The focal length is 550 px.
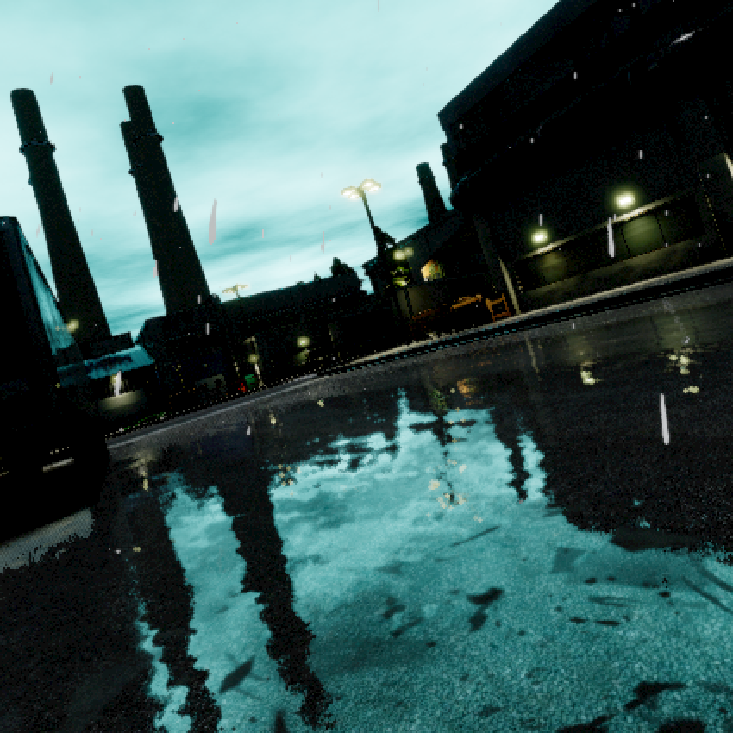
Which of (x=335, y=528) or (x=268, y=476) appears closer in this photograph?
(x=335, y=528)

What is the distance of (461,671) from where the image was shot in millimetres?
1636

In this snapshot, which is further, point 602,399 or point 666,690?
point 602,399

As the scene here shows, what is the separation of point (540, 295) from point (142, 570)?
77.7 feet

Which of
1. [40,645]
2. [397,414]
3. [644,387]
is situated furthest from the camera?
[397,414]

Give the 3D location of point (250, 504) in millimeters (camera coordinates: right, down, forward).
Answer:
(-934, 1093, 4627)

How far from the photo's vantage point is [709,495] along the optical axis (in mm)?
2189

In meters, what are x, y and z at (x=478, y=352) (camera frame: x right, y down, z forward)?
(2.74, -0.39, 13.48)

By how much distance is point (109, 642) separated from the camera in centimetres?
268

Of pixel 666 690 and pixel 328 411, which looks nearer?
pixel 666 690

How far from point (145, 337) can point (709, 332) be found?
63269mm

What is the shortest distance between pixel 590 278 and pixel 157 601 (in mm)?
22400

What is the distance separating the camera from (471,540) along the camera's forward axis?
2500 mm

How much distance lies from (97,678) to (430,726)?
1551 mm

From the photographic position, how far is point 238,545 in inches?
140

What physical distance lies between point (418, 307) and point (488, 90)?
1742 centimetres

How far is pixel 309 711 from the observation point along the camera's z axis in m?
1.69

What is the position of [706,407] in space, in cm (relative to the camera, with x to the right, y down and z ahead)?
(203, 23, 331)

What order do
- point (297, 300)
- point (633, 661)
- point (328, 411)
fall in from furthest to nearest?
point (297, 300), point (328, 411), point (633, 661)

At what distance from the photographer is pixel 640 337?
7238mm

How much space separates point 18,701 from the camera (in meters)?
2.38

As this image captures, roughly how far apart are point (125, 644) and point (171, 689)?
26.2 inches

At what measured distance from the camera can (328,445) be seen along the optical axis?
20.9ft
